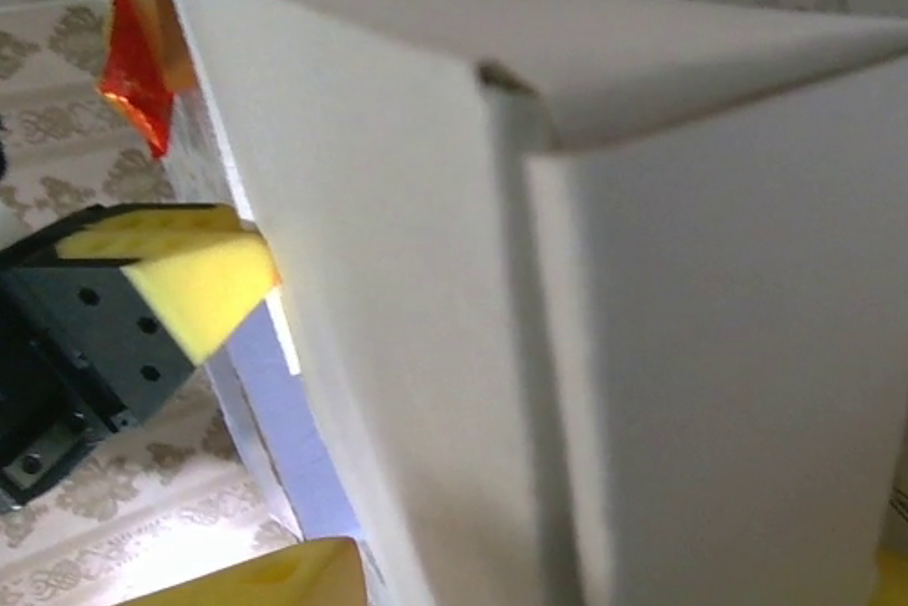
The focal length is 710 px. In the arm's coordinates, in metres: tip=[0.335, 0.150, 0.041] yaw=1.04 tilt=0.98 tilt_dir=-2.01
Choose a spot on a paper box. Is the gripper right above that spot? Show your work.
Paper box: pixel (608, 245)
Where the gripper would land: (726, 472)
Offset right in the picture ≈ 0.024 m, after correcting for the viewing angle (in raw pixels, the point is left of the landing spot)
Offset up in the picture ≈ 0.060 m
Picture right, in the arm's axes = (cos(yaw), sin(yaw)) = (cos(1.04), sin(1.04)) = (0.506, 0.862)
Picture up, in the arm's axes = (-sin(yaw), cos(yaw)) = (-0.862, 0.506)
Move = offset right * picture right + offset up * picture up = 0.024 * (0.506, 0.862) + 0.060 * (-0.862, 0.506) = (-0.040, 0.051) m
Goal = tip + move = (0.335, 0.150) + (-0.040, 0.051) = (0.295, 0.201) m
Length of the move = sqrt((-0.040)^2 + 0.051^2) = 0.065 m
Lined up (within 0.02 m)? 0.065 >= 0.02, so no
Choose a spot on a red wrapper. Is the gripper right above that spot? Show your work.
Red wrapper: pixel (134, 89)
Where the gripper would land: (726, 472)
Offset right in the picture ≈ -0.376 m
Offset up in the picture ≈ -0.005 m, after correcting for the viewing angle (in raw pixels, the point is above the landing spot)
Picture right, in the arm's axes = (cos(yaw), sin(yaw)) = (cos(1.04), sin(1.04)) = (0.506, 0.862)
Picture up, in the arm's axes = (-sin(yaw), cos(yaw)) = (-0.862, 0.506)
Move = offset right * picture right + offset up * picture up = -0.376 * (0.506, 0.862) + (-0.005) * (-0.862, 0.506) = (-0.186, -0.327) m
Goal = tip + move = (0.335, 0.150) + (-0.186, -0.327) = (0.149, -0.177) m
Length of the move = sqrt((-0.186)^2 + (-0.327)^2) = 0.376 m
Lined up (within 0.02 m)? 0.376 >= 0.02, so no
